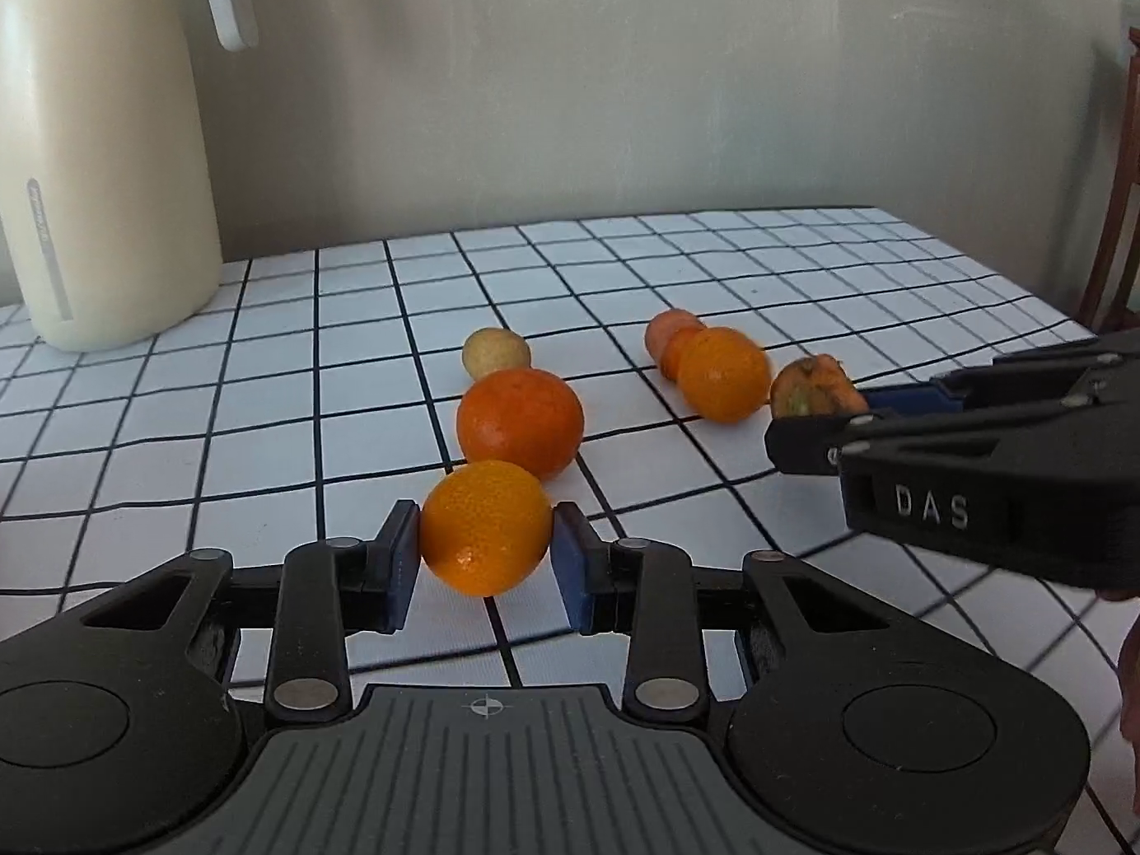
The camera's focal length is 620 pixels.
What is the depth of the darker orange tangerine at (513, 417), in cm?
20.3
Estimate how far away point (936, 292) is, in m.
0.342
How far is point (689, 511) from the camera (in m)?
0.196
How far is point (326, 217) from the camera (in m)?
0.432
